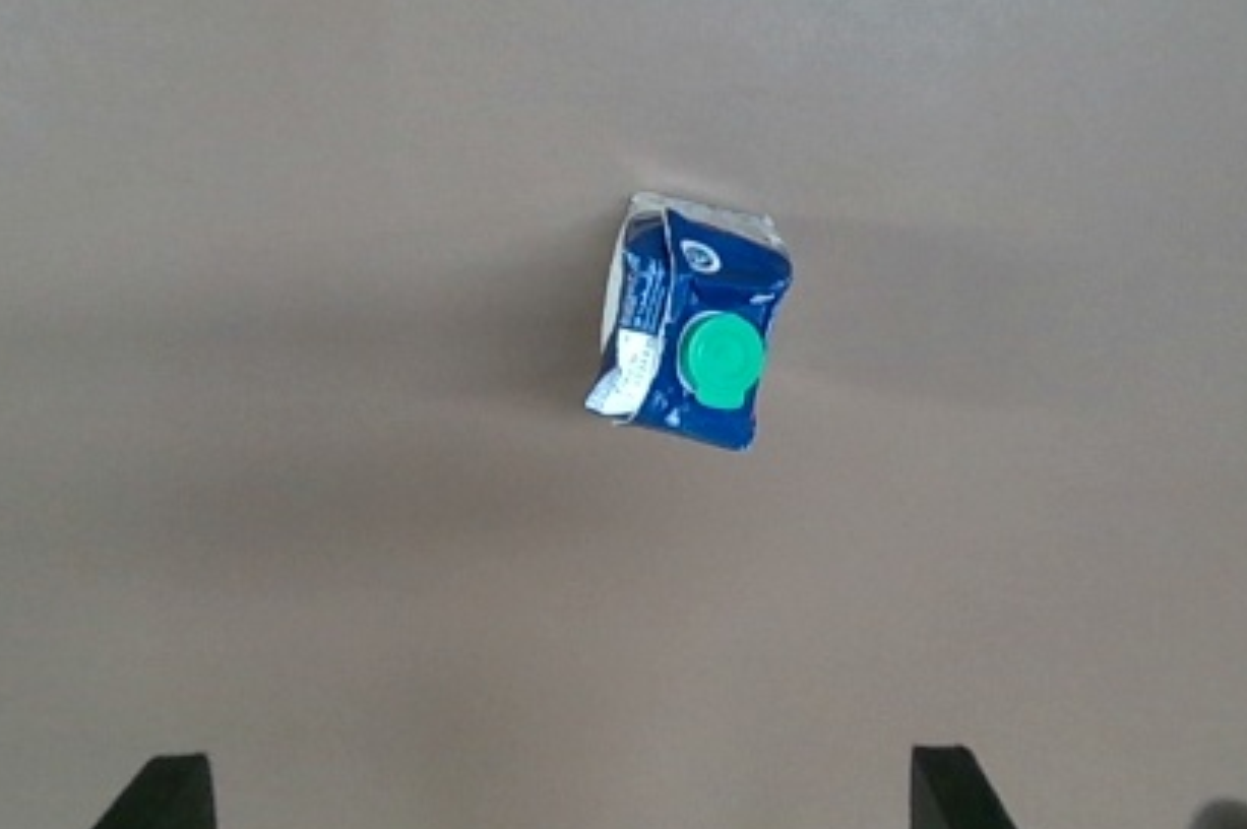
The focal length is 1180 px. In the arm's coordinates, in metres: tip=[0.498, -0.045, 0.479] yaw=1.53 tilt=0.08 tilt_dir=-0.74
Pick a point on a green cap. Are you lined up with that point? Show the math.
Green cap: at (718, 364)
Spot straight below the gripper: (644, 366)
Offset right in the image: about 0.027 m
Offset up in the image: about 0.001 m
Image right, in the arm's axes = (cos(yaw), sin(yaw)) = (cos(1.53), sin(1.53)) = (0.041, 0.999)
Image up, in the arm's axes = (-sin(yaw), cos(yaw)) = (-0.999, 0.041)
Move = offset right * image right + offset up * image up = 0.027 * (0.041, 0.999) + 0.001 * (-0.999, 0.041) = (0.000, 0.027) m
New position = tip + move = (0.498, -0.045) + (0.000, 0.027) = (0.498, -0.018) m
Length of the move = sqrt(0.000^2 + 0.027^2) = 0.027 m
Lined up (within 0.02 m)? 0.027 >= 0.02, so no
